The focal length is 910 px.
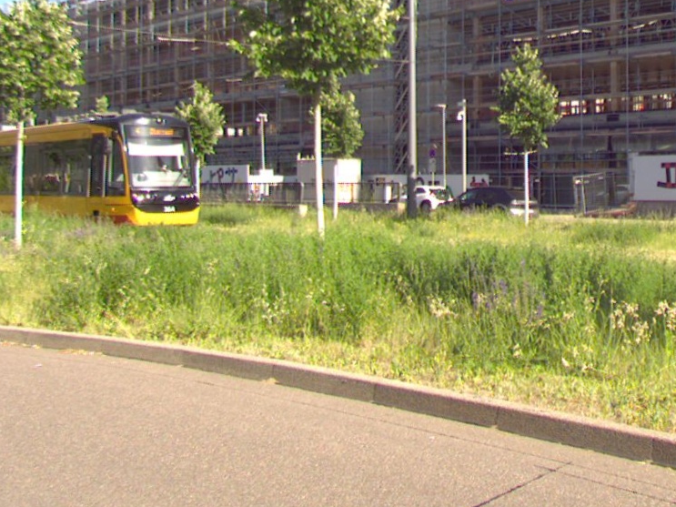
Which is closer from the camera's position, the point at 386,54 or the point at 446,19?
the point at 386,54

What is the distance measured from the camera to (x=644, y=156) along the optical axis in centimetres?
4730

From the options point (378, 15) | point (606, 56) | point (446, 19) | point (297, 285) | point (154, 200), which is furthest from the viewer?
point (446, 19)

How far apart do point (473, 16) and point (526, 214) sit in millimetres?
30470

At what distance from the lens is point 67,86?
63.9ft

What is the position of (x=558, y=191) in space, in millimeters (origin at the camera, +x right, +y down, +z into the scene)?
(14131, -3777, 57045)

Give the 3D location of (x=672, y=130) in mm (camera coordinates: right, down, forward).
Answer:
(17802, -6266, 46017)

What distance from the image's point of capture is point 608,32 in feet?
191

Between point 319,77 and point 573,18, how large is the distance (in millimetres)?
47145

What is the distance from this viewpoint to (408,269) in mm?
9972

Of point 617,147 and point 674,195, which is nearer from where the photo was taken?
point 674,195

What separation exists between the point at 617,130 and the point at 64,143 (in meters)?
31.4

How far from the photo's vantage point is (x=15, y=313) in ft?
32.1

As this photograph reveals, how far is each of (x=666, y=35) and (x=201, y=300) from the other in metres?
42.9

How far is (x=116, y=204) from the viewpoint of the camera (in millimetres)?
26551

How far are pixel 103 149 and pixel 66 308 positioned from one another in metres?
19.6

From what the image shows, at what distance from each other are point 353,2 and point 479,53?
4736 cm

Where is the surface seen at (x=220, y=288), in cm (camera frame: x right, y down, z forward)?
(-121, 34, 1024)

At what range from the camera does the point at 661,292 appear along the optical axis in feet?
32.2

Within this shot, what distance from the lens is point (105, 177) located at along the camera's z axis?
92.6 ft

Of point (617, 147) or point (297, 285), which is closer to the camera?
point (297, 285)

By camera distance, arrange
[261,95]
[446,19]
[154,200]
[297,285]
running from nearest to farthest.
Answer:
[297,285]
[154,200]
[446,19]
[261,95]

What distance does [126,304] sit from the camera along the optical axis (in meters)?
9.31
